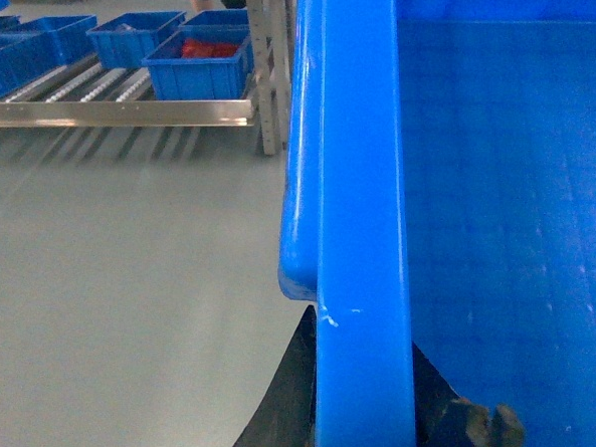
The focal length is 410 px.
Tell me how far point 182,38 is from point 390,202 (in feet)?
6.27

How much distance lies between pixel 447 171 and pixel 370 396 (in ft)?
0.68

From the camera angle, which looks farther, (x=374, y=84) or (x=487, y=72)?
(x=487, y=72)

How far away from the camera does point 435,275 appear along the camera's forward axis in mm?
224

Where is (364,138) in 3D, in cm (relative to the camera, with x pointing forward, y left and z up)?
(7.2, -1.2, 1.5)

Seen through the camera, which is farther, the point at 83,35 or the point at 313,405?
the point at 83,35

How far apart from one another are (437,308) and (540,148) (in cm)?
12.1

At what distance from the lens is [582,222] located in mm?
231

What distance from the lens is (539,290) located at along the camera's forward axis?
0.22 meters

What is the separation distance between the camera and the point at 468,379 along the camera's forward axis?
0.21 meters

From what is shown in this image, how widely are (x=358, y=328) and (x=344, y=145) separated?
0.104ft

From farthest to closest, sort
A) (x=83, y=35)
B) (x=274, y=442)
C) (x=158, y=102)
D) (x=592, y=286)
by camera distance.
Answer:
(x=83, y=35) → (x=158, y=102) → (x=592, y=286) → (x=274, y=442)

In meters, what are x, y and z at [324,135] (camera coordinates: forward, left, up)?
(0.073, -0.005, 0.016)

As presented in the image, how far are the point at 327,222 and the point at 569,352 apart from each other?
20.3 centimetres

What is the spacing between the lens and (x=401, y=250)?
6.8 centimetres

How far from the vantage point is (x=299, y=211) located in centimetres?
7.6

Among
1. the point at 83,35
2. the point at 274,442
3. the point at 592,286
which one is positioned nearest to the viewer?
the point at 274,442

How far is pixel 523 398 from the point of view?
0.656ft

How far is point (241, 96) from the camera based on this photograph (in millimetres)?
1474

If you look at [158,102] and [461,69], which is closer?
[461,69]

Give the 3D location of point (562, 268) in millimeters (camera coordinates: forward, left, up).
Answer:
(221, -145, -25)

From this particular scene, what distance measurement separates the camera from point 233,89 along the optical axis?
143.6 cm
